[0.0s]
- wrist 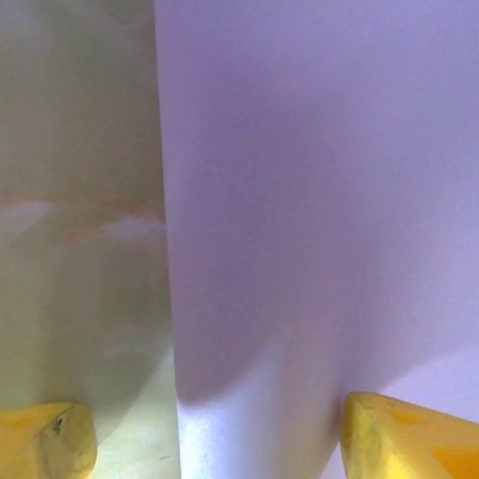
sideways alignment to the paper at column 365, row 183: right: 27 millimetres
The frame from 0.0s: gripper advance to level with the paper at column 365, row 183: 11 millimetres
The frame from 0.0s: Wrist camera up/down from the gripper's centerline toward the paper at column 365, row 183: up
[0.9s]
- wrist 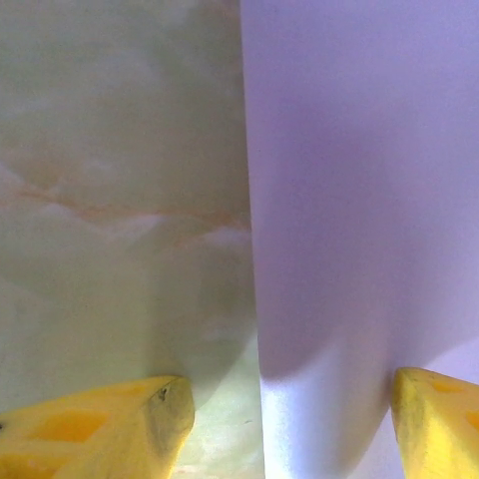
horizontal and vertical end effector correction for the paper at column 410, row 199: right: 28 millimetres; up: 38 millimetres
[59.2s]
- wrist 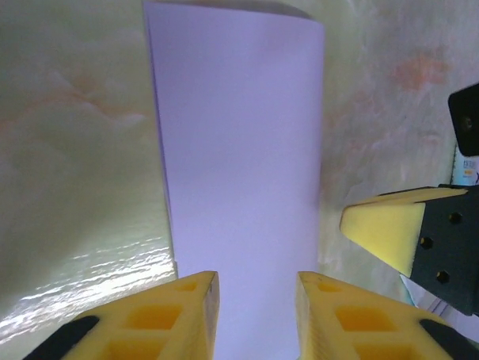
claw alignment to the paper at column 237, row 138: left: 10 millimetres; up: 14 millimetres
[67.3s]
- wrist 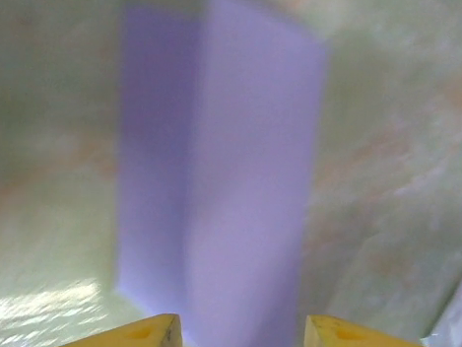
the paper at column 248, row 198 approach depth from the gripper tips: 82 millimetres
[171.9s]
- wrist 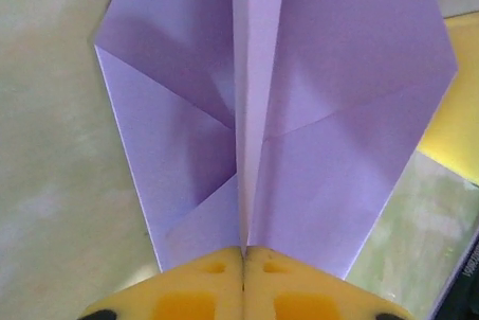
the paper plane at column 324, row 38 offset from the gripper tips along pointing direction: 11 millimetres
